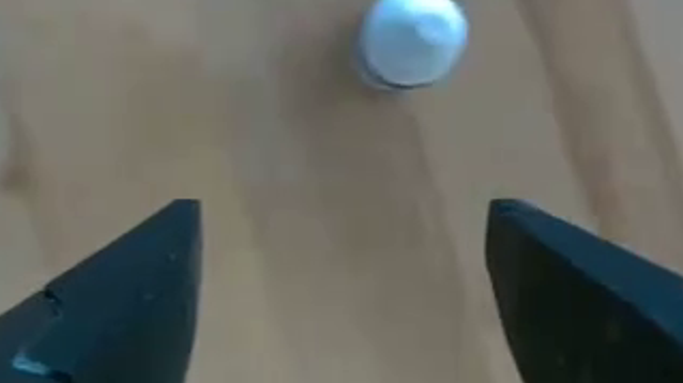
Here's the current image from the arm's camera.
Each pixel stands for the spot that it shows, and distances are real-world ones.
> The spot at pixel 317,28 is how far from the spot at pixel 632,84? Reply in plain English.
The estimated distance from the spot at pixel 317,28 to the spot at pixel 632,84 is 7.4 cm.
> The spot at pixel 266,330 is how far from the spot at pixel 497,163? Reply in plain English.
The estimated distance from the spot at pixel 266,330 to the spot at pixel 497,163 is 6.5 cm.
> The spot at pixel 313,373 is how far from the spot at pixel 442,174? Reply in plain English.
The estimated distance from the spot at pixel 313,373 to the spot at pixel 442,174 is 5.4 cm.
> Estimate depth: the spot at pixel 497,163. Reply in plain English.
The range from the camera to the spot at pixel 497,163 is 16.3 cm.
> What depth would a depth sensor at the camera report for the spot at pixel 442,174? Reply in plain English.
In this image, the depth of the spot at pixel 442,174 is roughly 16.2 cm.
